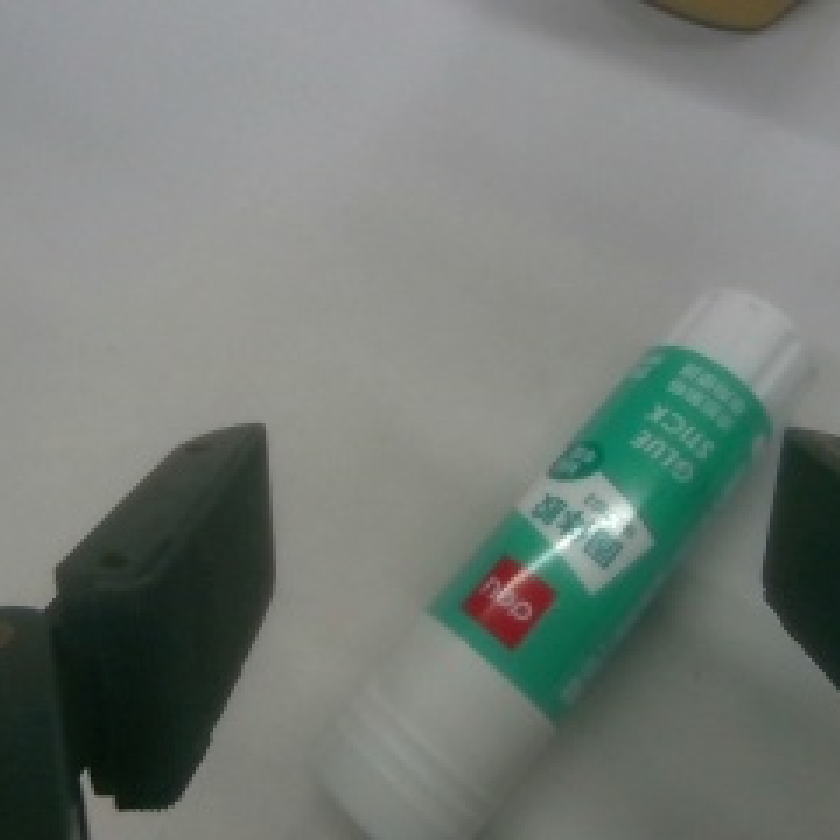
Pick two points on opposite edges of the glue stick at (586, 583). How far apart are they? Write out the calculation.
Actual span ≈ 2.3 cm
Endpoints: (507, 519), (632, 620)
Span in pixels = √((632 - 507)² + (620 - 519)²) = 161 px
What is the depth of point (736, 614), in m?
0.124
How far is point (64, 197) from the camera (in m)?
0.183
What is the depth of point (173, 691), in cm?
6.8
